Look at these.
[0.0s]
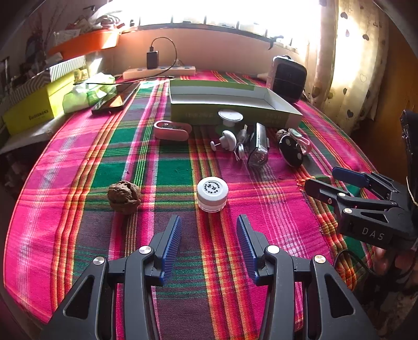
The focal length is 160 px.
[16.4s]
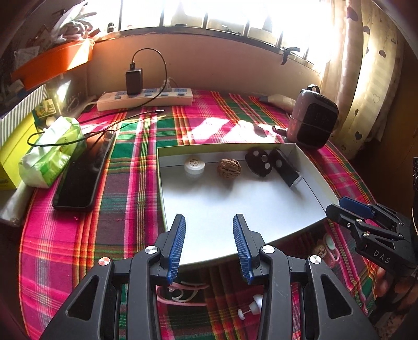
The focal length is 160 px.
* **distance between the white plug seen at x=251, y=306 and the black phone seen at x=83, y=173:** 263 mm.
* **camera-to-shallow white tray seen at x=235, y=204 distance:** 199 mm.
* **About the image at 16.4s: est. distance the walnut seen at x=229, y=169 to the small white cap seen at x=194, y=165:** 46 mm.
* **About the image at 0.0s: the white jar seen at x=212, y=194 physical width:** 26 mm.
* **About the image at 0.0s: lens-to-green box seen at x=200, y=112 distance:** 215 mm.
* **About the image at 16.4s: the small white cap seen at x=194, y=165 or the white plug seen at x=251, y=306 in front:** The white plug.
